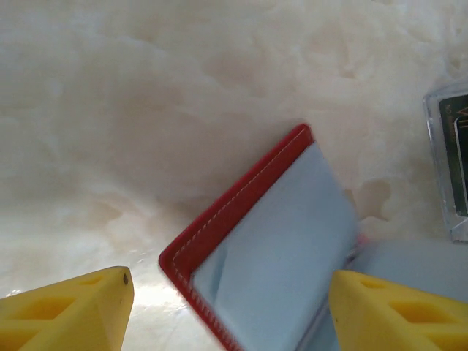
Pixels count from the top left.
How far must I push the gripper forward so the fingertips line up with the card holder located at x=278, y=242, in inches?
2.0 inches

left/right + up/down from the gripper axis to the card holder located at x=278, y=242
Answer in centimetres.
right by 2.4 centimetres / down by 2.3 centimetres

